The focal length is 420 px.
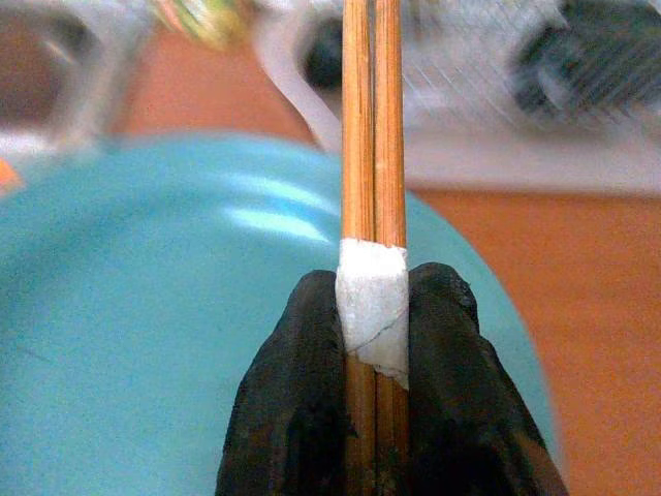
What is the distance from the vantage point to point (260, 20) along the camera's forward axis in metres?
0.381

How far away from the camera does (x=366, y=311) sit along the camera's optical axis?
7.5 cm

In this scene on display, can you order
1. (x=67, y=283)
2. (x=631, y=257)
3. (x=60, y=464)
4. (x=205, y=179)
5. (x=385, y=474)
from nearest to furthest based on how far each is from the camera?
1. (x=385, y=474)
2. (x=60, y=464)
3. (x=67, y=283)
4. (x=205, y=179)
5. (x=631, y=257)

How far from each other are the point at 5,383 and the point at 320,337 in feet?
0.418

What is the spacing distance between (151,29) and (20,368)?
304 millimetres

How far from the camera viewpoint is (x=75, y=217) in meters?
0.174

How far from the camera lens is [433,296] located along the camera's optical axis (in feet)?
0.263

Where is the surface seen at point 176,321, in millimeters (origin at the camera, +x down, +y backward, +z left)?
(30, -161, 60)

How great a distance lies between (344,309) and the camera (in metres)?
0.076

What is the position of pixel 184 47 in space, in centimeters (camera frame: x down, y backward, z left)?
(-16.1, -33.6, 11.9)

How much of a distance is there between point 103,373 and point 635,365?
22.2 cm

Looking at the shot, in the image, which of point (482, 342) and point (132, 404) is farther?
point (132, 404)

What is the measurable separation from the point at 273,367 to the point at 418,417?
0.93 inches

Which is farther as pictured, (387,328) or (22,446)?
(22,446)

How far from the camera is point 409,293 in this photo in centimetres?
8.2

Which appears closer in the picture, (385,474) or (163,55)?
(385,474)

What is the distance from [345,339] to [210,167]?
150 mm

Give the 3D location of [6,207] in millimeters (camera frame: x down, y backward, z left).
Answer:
(-15, -162, 127)

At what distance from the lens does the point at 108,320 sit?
15.8cm

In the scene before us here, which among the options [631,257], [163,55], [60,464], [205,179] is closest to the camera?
[60,464]

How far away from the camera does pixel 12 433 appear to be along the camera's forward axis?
0.418ft

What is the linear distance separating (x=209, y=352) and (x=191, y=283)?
0.109 feet

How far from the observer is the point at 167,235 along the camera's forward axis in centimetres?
18.6
